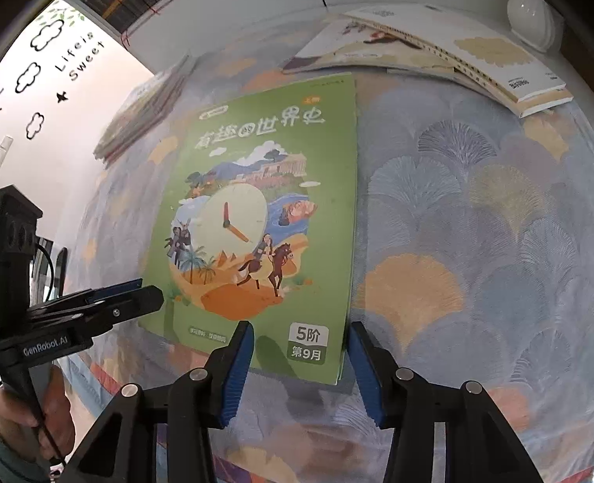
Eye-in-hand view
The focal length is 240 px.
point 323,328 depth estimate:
11.7 centimeters
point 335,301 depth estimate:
11.9 centimeters
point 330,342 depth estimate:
11.3 centimeters
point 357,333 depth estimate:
10.0 centimeters
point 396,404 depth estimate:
6.0 centimeters
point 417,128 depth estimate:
13.5 centimeters
